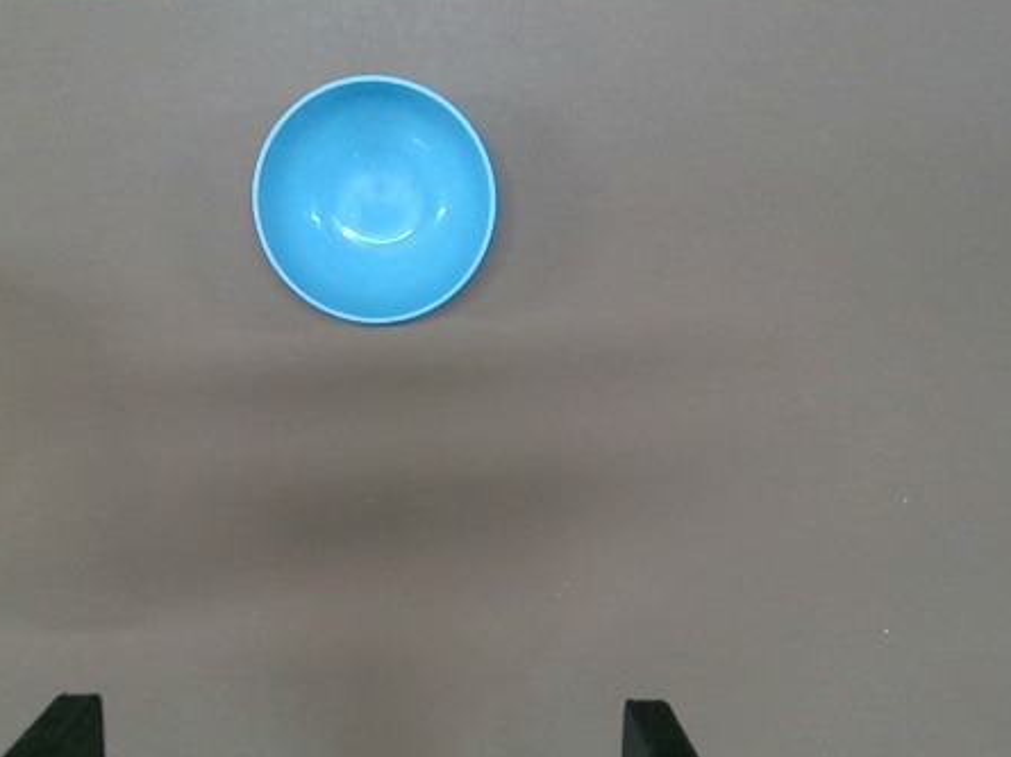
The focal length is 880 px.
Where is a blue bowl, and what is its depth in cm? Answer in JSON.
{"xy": [373, 176], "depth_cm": 52.4}
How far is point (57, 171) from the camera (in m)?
0.54
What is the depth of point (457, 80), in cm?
52.1
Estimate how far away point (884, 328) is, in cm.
56.1
